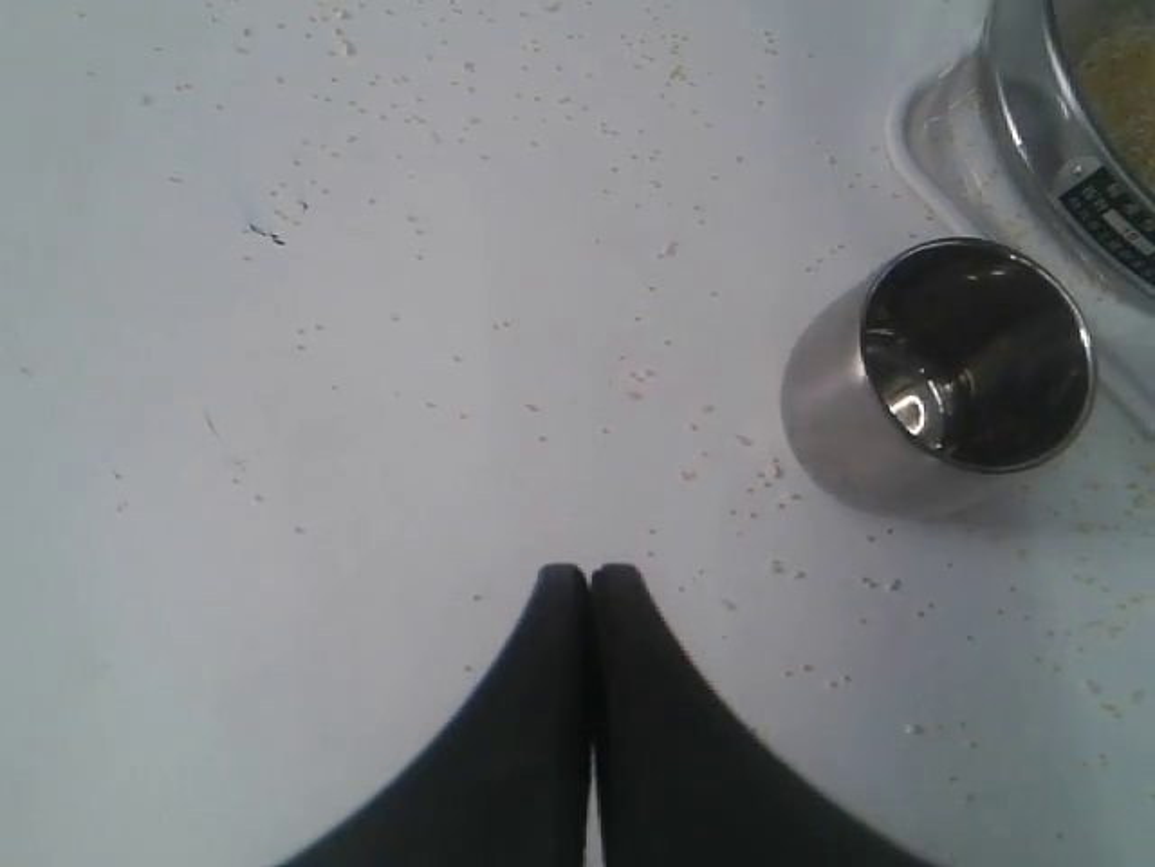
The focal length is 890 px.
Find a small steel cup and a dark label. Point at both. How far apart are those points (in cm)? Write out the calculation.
Small steel cup: pixel (941, 380), depth ≈ 29.8 cm
Dark label: pixel (1101, 206), depth ≈ 29.9 cm
Gap in the image plane ≈ 7.9 cm
Depth gap = 29.9 - 29.8 = 0.1 cm
Total distance = √(gap in the image plane² + depth gap²) = √(7.9² + 0.1²) = 7.9 cm
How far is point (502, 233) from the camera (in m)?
0.318
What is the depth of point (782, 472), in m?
0.303
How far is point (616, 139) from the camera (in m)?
0.333
